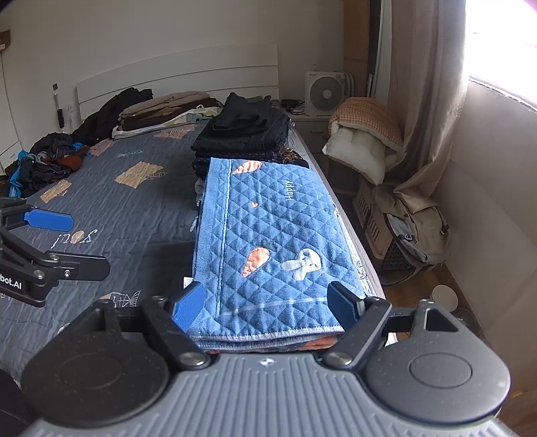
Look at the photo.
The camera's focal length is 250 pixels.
How far would I have to move to get from the blue quilted blanket @ (271, 246) to the white fan @ (327, 90) in a straight line? (Unit: millimetres)

1674mm

In this image, which is closer: the blue quilted blanket or the white fan?

the blue quilted blanket

Tell me how wide the blue quilted blanket is. (Unit: millimetres)

255mm

